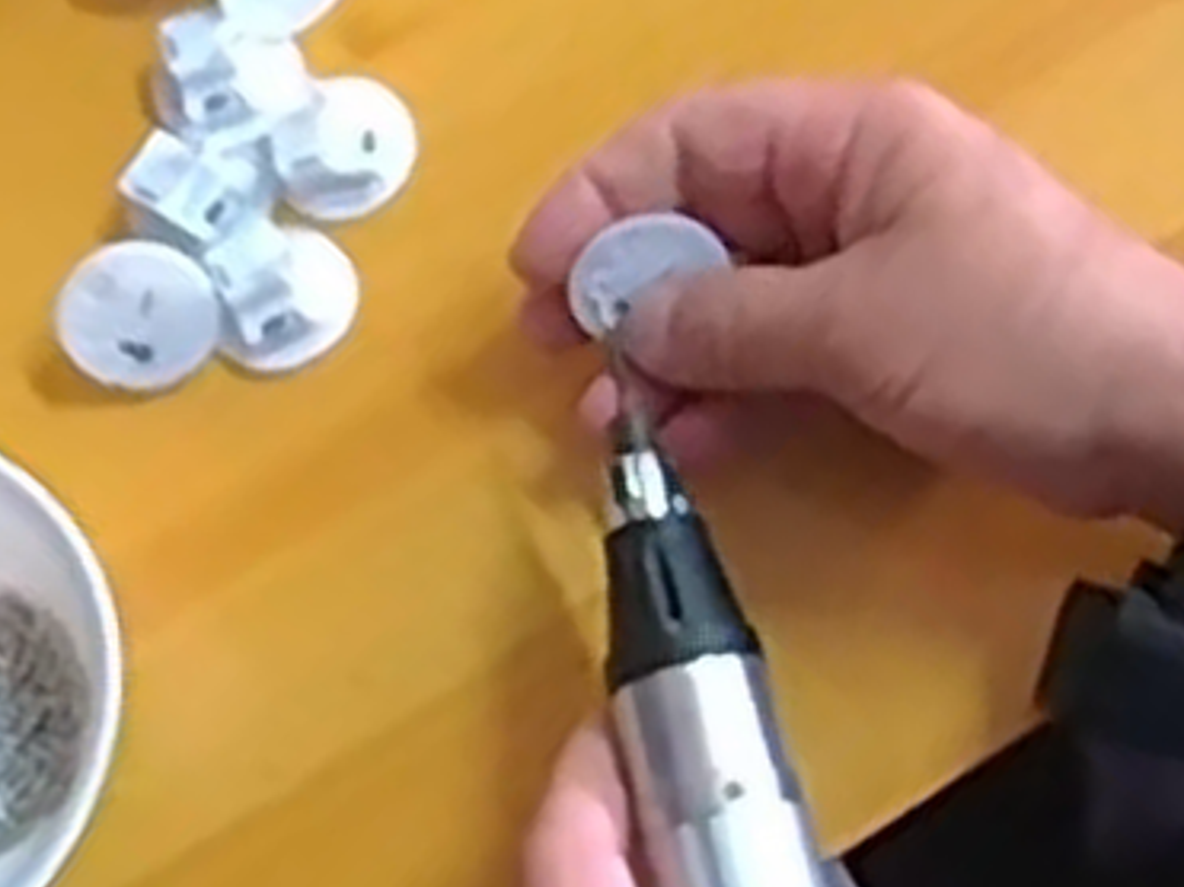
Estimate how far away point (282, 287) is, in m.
0.51
